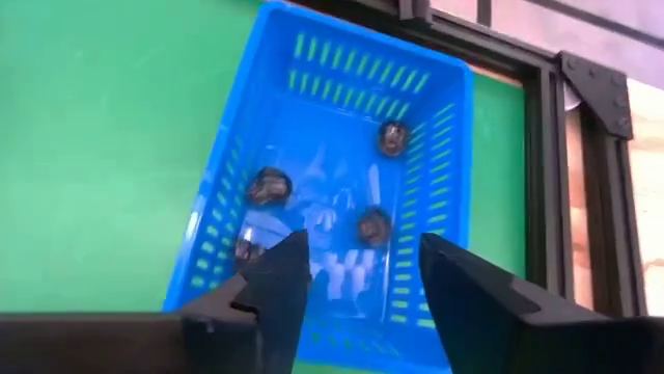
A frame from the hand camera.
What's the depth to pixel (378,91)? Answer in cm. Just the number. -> 19.4
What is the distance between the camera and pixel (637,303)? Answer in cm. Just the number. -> 19.1
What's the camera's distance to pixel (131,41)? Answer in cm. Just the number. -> 18.9
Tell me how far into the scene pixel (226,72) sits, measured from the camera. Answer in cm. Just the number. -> 19.7
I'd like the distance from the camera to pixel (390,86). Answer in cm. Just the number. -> 19.0
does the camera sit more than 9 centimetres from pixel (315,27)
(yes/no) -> Yes
